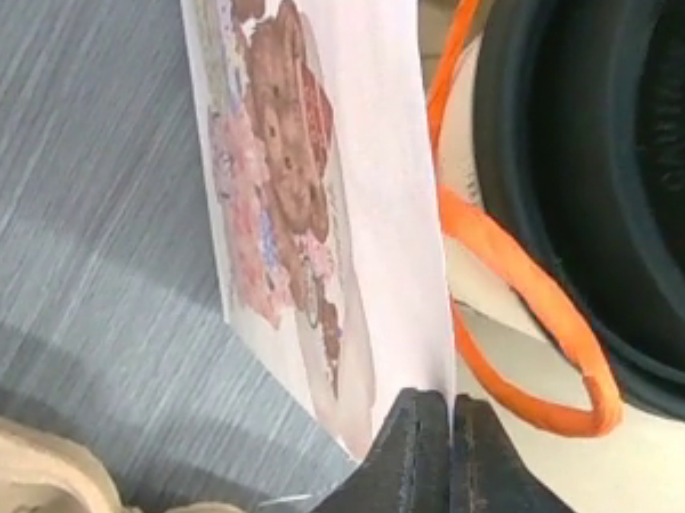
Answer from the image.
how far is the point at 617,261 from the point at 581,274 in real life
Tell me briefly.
Just about 8mm.
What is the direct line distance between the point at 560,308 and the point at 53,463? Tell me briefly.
Straight line: 260mm.
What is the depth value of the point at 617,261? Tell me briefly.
Looks like 116mm.
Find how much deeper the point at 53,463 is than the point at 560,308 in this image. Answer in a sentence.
My estimate is 214mm.
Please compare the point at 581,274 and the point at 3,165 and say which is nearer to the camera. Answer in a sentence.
The nearer one is the point at 581,274.
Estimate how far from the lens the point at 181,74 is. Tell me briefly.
374mm.
